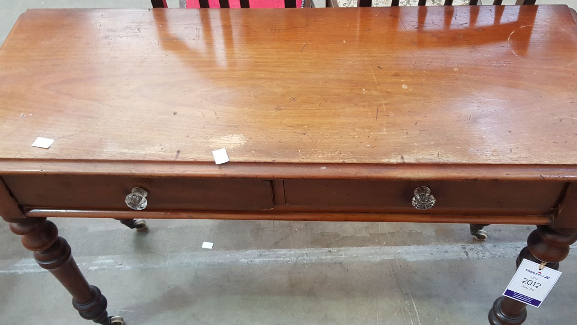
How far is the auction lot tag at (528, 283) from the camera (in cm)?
103.4
